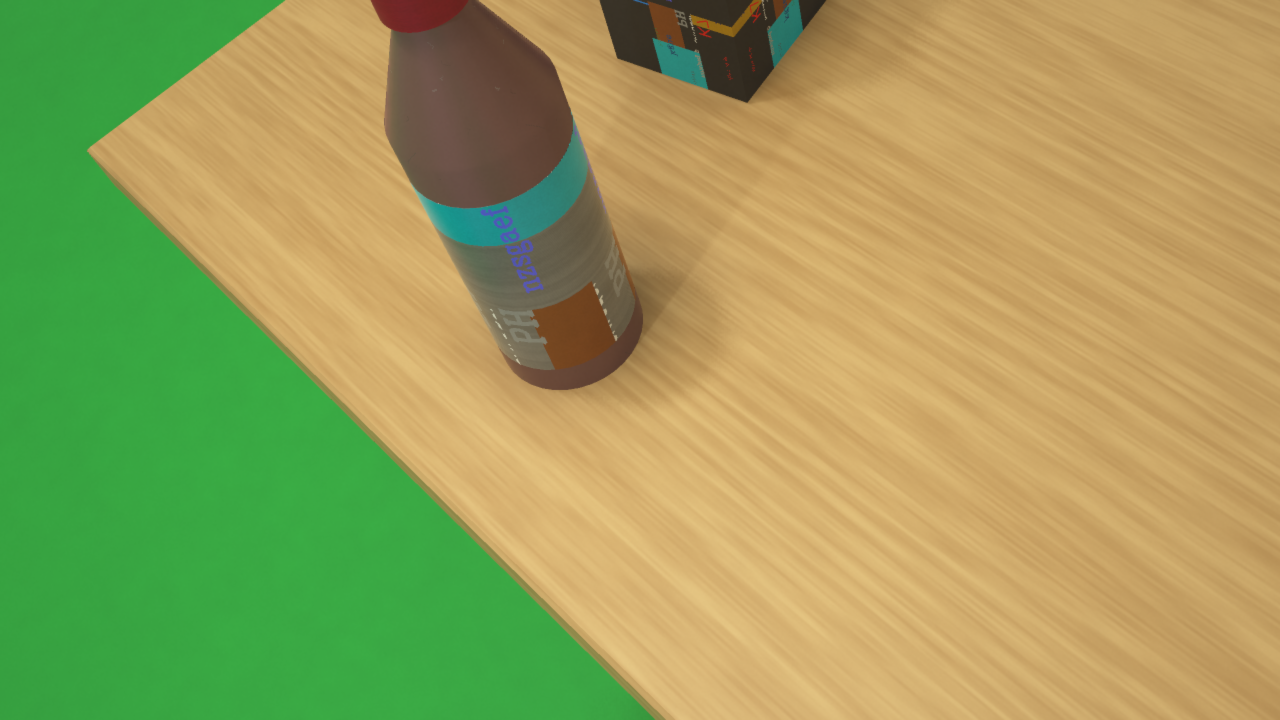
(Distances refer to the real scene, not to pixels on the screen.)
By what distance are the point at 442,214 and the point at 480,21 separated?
0.229ft

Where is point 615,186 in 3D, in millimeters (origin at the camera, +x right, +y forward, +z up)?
(-11, 588, 75)

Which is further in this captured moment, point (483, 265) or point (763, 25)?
point (763, 25)

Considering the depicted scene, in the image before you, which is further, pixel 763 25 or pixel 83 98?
pixel 83 98

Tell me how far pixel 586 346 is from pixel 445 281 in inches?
3.70

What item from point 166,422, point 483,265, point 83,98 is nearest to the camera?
point 483,265

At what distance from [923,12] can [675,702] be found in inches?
12.95

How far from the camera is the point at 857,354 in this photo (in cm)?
51.5

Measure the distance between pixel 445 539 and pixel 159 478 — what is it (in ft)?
1.362

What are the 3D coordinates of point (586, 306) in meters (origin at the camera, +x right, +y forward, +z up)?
(-0.020, 0.498, 0.020)

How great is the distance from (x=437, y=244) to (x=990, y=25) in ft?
0.849

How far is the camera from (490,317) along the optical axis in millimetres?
505

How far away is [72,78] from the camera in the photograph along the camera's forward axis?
223.7 cm

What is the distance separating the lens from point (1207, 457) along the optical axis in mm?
463

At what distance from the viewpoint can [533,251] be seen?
464mm

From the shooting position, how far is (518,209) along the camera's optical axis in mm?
447

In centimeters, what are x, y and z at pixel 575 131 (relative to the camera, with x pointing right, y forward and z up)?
(-2.2, 45.7, 7.7)

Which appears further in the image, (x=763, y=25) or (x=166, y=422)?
(x=166, y=422)

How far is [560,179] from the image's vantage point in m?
0.450

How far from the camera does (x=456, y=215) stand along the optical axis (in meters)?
0.449

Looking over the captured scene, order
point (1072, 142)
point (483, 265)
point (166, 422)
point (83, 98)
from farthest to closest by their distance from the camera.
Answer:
point (83, 98)
point (166, 422)
point (1072, 142)
point (483, 265)

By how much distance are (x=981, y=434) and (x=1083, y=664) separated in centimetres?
9.0

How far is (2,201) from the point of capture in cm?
210.5
